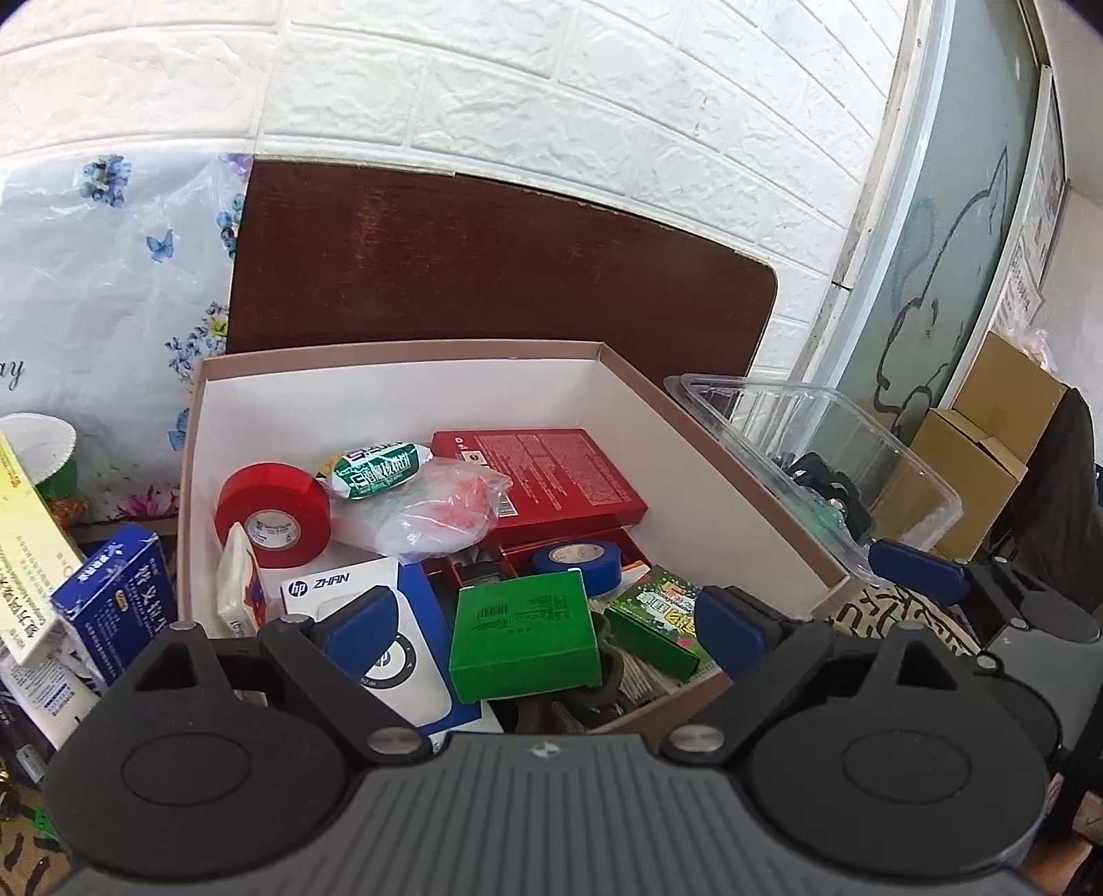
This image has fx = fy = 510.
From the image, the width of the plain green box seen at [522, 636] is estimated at six centimetres.
